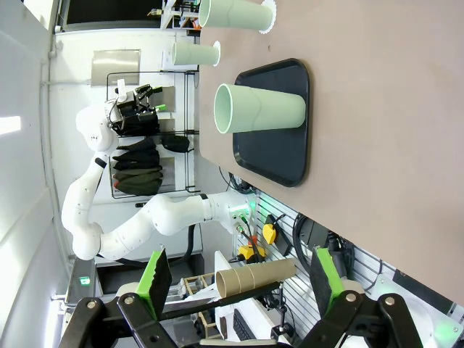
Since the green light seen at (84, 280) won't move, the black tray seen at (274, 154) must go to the left in the image to meet it.
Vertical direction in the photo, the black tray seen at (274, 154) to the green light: down.
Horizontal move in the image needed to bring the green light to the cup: right.
